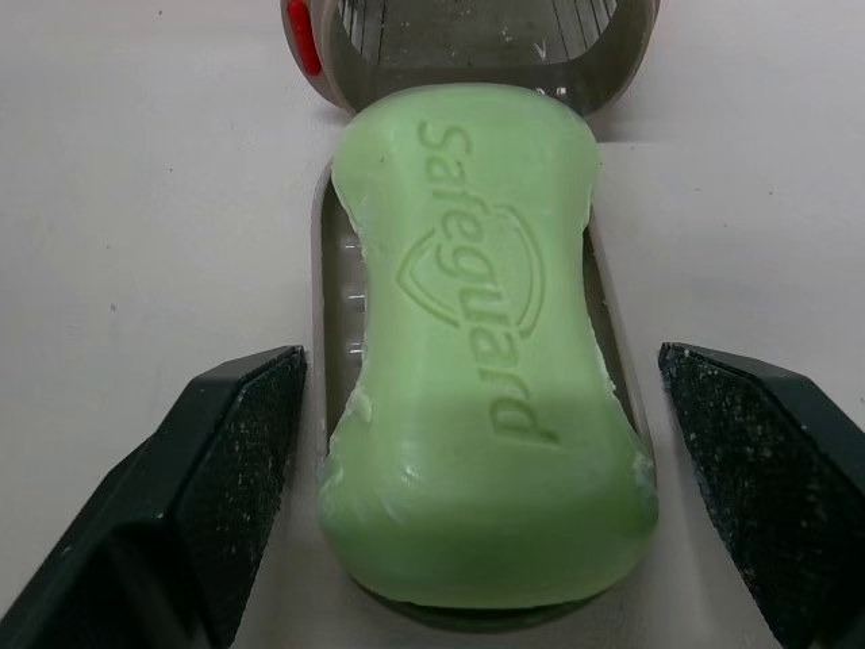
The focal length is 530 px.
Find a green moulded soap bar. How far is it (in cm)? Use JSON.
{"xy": [487, 340], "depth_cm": 8.0}
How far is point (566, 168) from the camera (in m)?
0.10
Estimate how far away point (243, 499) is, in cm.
7.1
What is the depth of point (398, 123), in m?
0.09
